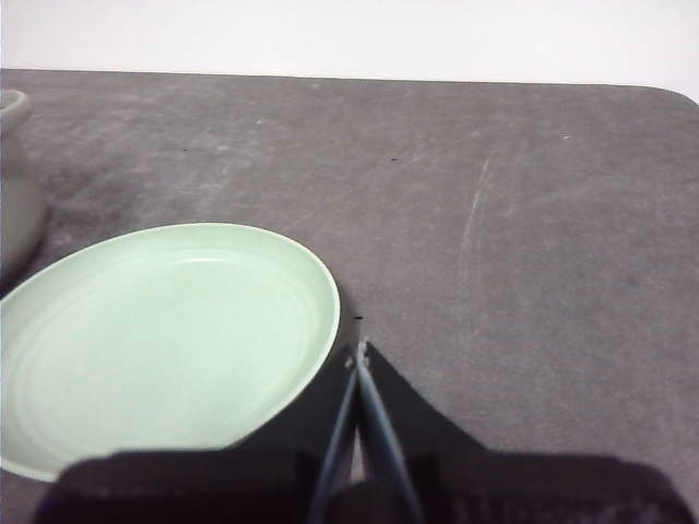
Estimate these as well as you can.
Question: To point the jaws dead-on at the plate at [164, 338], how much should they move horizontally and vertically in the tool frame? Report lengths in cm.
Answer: 11.4 cm to the left, then 7.6 cm down

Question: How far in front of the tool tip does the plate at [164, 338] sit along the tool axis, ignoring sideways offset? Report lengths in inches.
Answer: around 5.9 in

